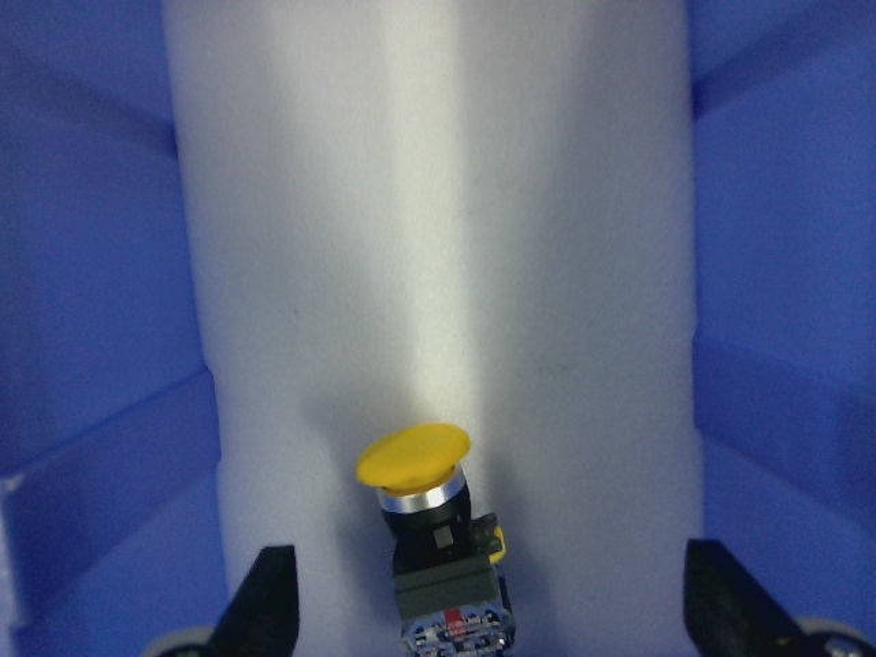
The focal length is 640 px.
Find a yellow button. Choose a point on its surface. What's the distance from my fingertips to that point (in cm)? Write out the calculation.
Where the fingertips would meet: pixel (487, 557), depth ≈ 16.0 cm
Yellow button: pixel (418, 466), depth ≈ 20.3 cm
Forward = object depth - fingertip depth = 20.3 - 16.0 = 4.3 cm
Right of the fingertips ≈ -1.9 cm
Down from the fingertips ≈ -1.4 cm
Distance = √(forward² + right² + down²) = √(4.3² + (-1.9)² + (-1.4)²) = 4.9 cm
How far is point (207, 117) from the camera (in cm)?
21.3
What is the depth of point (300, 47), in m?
0.212
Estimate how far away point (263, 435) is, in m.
0.226
